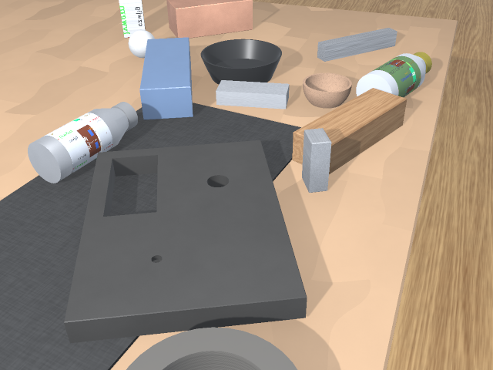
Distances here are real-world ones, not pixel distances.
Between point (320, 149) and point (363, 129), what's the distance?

~9 centimetres

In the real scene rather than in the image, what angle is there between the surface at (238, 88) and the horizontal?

~1 degree

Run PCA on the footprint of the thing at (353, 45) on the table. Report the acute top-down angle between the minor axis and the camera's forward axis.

~27 degrees

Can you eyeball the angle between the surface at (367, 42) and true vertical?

~0 degrees

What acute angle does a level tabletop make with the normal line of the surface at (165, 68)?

~90 degrees

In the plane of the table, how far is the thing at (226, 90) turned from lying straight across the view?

~10 degrees

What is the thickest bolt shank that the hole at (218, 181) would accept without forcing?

~2 centimetres

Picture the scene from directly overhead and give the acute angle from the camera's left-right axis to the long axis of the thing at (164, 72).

~84 degrees

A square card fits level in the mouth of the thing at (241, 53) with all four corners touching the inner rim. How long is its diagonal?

~10 centimetres

